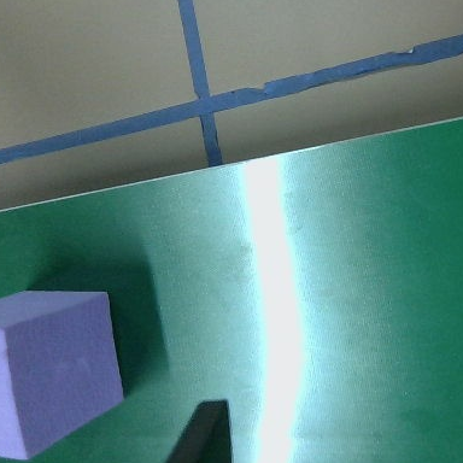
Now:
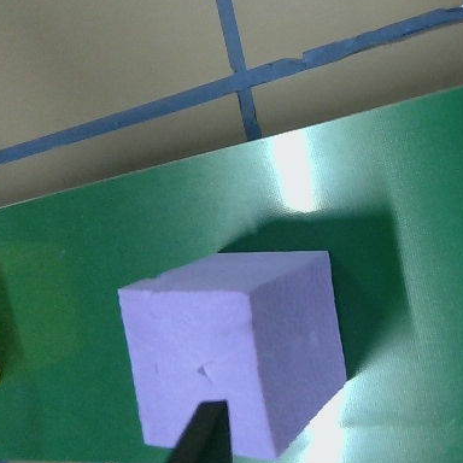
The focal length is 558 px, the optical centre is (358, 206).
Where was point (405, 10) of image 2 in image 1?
[360, 51]
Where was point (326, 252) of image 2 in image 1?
moved
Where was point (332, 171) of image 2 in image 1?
[285, 200]
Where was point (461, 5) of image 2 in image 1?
[410, 50]
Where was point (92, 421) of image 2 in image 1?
hidden
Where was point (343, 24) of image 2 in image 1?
[302, 60]
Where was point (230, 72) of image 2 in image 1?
[194, 98]
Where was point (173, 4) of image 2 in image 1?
[141, 29]
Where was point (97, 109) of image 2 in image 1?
[61, 124]
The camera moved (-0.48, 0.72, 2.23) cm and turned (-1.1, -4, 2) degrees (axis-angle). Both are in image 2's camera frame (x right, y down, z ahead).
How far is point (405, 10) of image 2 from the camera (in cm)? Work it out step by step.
Match in image 1: (360, 51)
Lens distortion: small
With the camera's turn undone = (360, 51) rotated by (1.1, 4, -2) degrees = (393, 38)
Parallax in y = 38 - 10 = 28 px
Pixels from centre = 38 - 206 = -168 px
Depth = (focal length × move down - pixels from centre × move ahead) / parallax = (558 × 0.72 - (-168) × 2.23) / 28 = (401.76 - (-374.64)) / 28 = 776.4 / 28 = 27.7 cm
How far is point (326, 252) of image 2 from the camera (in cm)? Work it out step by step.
Match in image 1: it moved, so can't triangulate
Depth by eye ≈ 23.0 cm
